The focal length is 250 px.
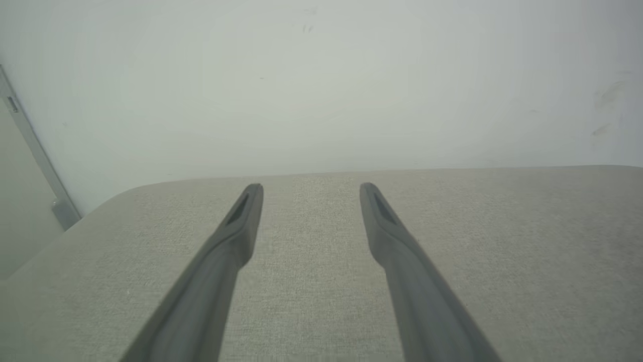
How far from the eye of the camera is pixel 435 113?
57.5 cm

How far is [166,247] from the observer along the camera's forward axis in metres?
0.29

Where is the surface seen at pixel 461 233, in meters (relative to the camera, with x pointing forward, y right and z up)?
(0.287, 0.166, -0.072)

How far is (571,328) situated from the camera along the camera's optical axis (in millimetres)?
187

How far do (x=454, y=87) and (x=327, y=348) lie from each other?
1.876ft

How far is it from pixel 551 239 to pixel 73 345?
1.594ft

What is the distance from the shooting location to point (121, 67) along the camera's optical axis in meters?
0.52

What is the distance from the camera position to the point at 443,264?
249mm

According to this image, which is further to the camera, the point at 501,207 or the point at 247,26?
the point at 247,26

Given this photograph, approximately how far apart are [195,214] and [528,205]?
46.8 cm

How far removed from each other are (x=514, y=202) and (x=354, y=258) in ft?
0.83

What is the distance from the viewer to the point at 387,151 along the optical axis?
616mm

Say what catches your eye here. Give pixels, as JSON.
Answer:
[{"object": "thin metal strip", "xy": [36, 151]}]

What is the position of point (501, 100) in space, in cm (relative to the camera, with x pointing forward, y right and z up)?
(56.3, 42.0, 16.6)

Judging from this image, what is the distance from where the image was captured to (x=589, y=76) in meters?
0.54

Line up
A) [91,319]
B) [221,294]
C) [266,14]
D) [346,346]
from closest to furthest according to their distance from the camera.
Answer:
1. [221,294]
2. [346,346]
3. [91,319]
4. [266,14]

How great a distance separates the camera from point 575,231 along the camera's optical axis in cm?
28.1

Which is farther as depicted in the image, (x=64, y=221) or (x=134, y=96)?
(x=64, y=221)
